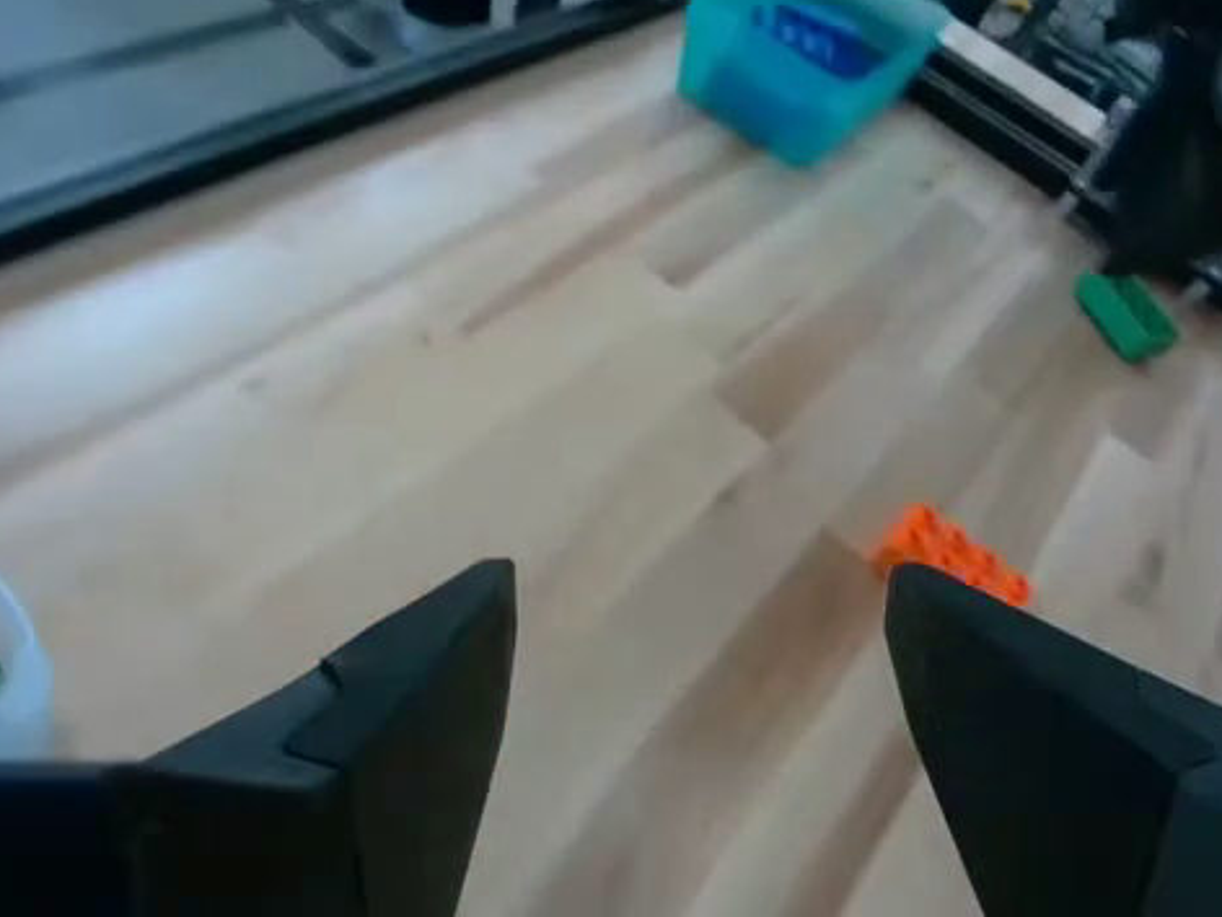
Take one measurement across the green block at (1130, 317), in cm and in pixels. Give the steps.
Actual size ~ 6.0 cm
Endpoints: (1099, 276), (1156, 353)
Apparent size = sqrt((1156 - 1099)**2 + (353 - 276)**2) = 96 px
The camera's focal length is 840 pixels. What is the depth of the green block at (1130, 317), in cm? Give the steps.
Depth = focal length * actual size / apparent size = 840 * 6.0 / 96 = 52.5 cm
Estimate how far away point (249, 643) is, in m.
0.29
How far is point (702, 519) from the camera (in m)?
0.37
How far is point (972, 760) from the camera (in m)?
0.09
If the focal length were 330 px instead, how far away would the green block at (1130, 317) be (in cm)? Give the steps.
Depth = focal length * actual size / apparent size = 330 * 6.0 / 96 = 20.6 cm
